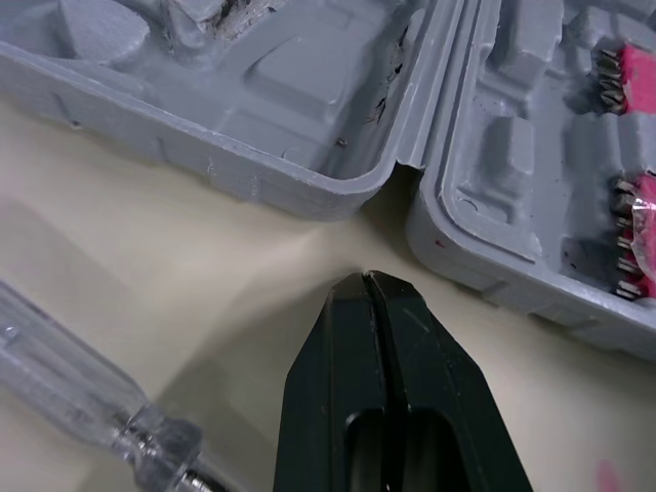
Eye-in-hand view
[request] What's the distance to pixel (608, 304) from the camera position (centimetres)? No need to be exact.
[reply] 8
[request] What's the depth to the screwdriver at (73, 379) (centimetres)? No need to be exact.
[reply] 8
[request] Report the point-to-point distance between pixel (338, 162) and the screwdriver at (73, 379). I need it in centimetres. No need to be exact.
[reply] 8
